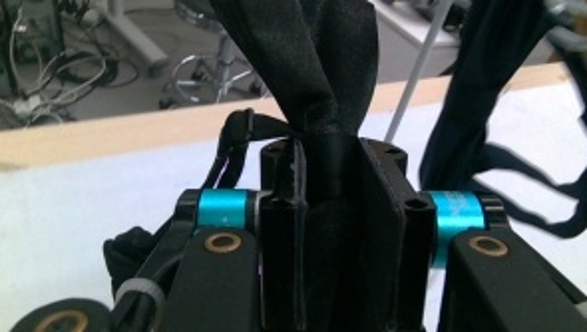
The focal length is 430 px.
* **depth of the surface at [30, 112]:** 4.1 ft
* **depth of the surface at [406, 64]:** 7.0 ft
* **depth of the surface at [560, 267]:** 1.2 ft
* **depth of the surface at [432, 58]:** 7.2 ft
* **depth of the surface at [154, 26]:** 5.9 ft
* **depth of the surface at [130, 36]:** 5.2 ft
